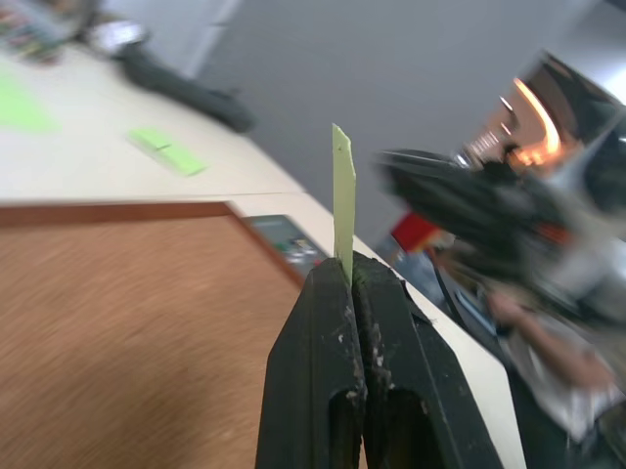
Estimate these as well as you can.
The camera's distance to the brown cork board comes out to 18.3 cm.
